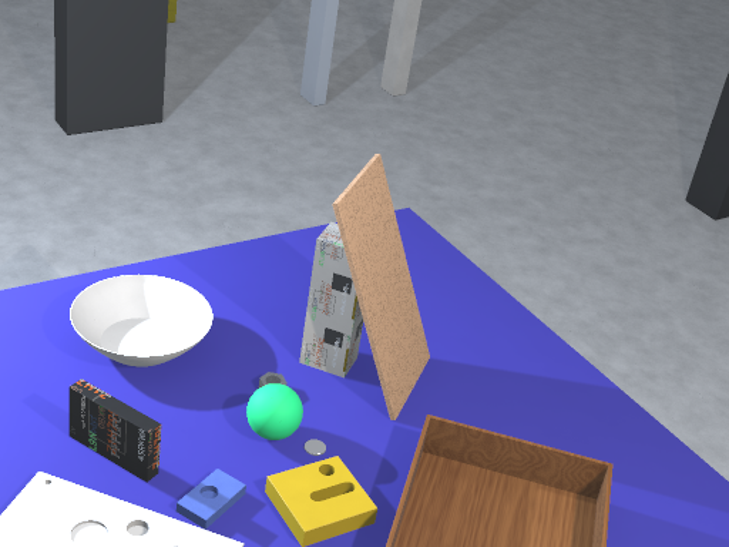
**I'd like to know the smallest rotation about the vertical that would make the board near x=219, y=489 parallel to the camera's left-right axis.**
Approx. 58°

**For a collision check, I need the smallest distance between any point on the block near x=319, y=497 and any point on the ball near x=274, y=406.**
Approx. 4cm

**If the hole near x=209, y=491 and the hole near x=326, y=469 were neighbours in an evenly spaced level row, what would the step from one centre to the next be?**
Approx. 11cm

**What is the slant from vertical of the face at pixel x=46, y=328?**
Approx. 90°

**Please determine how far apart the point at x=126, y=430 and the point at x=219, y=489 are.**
Approx. 10cm

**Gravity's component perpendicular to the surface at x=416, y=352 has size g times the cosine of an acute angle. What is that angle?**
Approx. 67°

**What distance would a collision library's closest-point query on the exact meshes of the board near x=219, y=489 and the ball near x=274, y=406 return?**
Approx. 6cm

